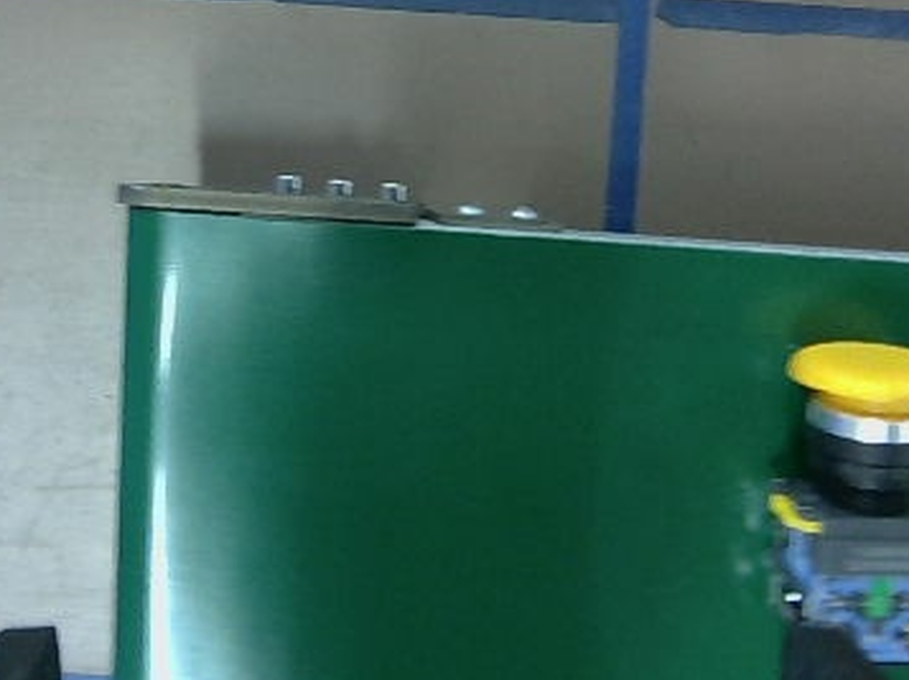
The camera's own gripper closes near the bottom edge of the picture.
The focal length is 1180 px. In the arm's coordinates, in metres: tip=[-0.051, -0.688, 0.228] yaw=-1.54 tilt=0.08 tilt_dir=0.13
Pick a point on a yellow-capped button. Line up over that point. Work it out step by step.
Yellow-capped button: at (884, 380)
Going straight down, the gripper lands at: (395, 414)
Offset right in the picture ≈ 0.125 m
Offset up in the picture ≈ 0.010 m
Picture right, in the arm's axes = (cos(yaw), sin(yaw)) = (cos(-1.54), sin(-1.54)) = (0.031, -1.000)
Picture up, in the arm's axes = (-sin(yaw), cos(yaw)) = (1.000, 0.031)
Move = offset right * picture right + offset up * picture up = 0.125 * (0.031, -1.000) + 0.010 * (1.000, 0.031) = (0.014, -0.125) m
Target = tip + move = (-0.051, -0.688) + (0.014, -0.125) = (-0.037, -0.813) m
Length of the move = sqrt(0.014^2 + (-0.125)^2) = 0.126 m
Lined up already (within 0.02 m)? 0.126 >= 0.02, so no
